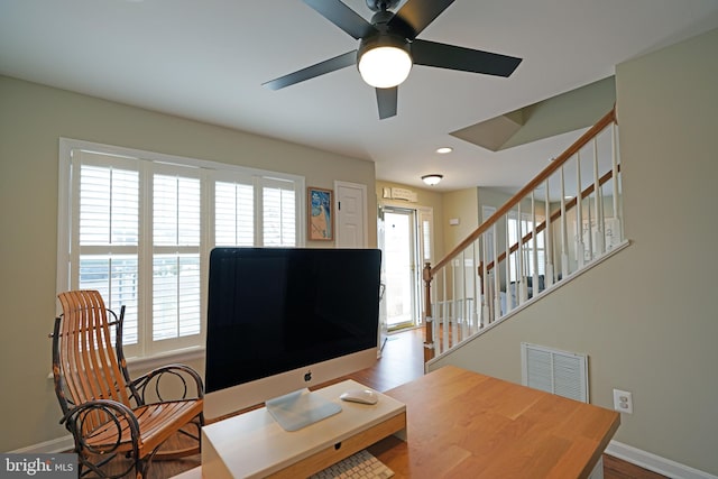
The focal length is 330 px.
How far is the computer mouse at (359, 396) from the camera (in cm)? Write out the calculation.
Endpoints: (340, 395), (378, 400)
Actual size ~ 12.1 cm
Apparent size = sqrt((378 - 340)**2 + (400 - 395)**2) = 38 px
Depth = focal length * actual size / apparent size = 330 * 12.1 / 38 = 105.1 cm
